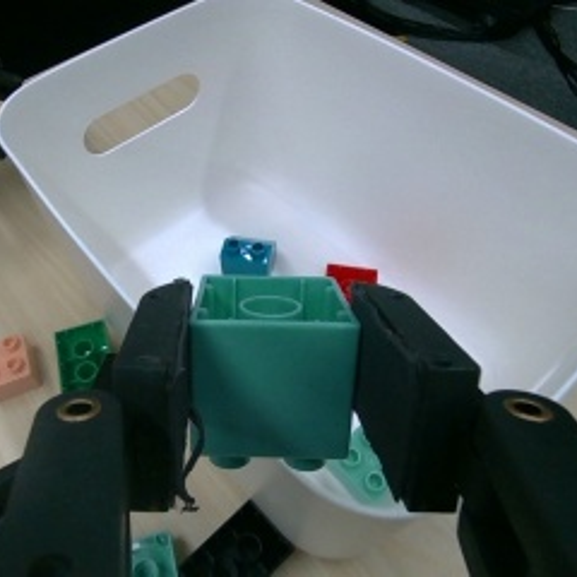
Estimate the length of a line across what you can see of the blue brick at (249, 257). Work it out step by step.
Real size ~ 3.2 cm
Edges: (222, 254), (272, 260)
Size in the image = sqrt((272 - 222)**2 + (260 - 254)**2) = 50 px
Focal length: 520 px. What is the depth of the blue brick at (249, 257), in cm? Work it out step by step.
Distance = focal length * real size / size in the image = 520 * 3.2 / 50 = 33.3 cm
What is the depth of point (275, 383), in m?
0.097
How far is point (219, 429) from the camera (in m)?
0.103
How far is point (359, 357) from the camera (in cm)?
9.6
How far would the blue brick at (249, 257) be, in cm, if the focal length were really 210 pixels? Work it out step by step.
Distance = focal length * real size / size in the image = 210 * 3.2 / 50 = 13.4 cm
